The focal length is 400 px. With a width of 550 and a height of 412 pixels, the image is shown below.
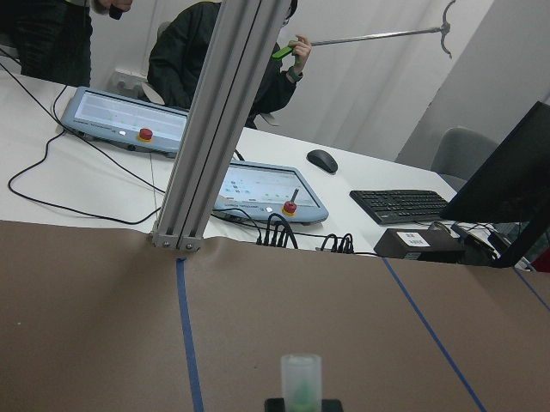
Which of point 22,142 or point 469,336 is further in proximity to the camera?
point 22,142

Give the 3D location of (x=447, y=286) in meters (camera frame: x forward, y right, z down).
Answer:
(0.768, 0.332, 0.151)

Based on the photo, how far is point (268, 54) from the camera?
429mm

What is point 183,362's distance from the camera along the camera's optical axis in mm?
432

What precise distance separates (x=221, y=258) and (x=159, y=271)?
97 millimetres

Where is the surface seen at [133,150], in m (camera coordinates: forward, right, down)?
(0.926, -0.328, -0.133)

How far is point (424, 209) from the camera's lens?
49.25 inches

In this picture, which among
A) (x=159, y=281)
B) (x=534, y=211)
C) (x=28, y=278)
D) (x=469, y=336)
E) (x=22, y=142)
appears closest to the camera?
(x=28, y=278)

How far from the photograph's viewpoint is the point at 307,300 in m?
0.59

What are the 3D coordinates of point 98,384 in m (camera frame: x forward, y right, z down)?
(0.381, -0.169, 0.170)

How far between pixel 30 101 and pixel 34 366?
0.77 metres

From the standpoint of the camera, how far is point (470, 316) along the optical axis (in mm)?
716

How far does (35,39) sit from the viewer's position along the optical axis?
44.61 inches

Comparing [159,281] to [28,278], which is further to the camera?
[159,281]

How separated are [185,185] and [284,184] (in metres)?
0.53

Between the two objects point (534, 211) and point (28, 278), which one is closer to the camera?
point (28, 278)

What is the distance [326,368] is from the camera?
1.640ft

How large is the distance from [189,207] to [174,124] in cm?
59.2

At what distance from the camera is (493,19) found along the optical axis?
1.96m

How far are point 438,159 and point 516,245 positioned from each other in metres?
1.08

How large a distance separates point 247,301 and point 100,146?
567 mm

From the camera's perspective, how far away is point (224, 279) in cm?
55.5

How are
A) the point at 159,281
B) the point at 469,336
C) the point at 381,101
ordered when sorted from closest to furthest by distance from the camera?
the point at 159,281 < the point at 469,336 < the point at 381,101
